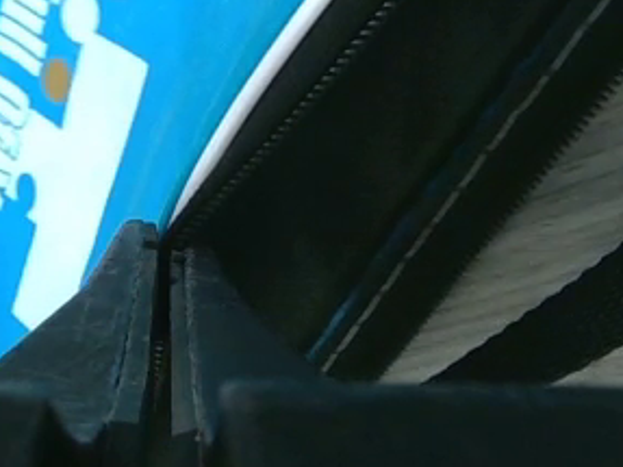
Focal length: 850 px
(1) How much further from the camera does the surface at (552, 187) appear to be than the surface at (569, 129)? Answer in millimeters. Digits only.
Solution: 23
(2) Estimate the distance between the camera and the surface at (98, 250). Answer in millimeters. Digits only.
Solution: 211
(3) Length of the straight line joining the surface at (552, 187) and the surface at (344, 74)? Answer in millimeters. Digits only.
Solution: 57
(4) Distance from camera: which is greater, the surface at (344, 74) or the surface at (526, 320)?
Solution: surface at (526, 320)
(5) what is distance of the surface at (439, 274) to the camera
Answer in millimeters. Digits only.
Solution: 159
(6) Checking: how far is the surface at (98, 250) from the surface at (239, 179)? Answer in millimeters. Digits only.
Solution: 92
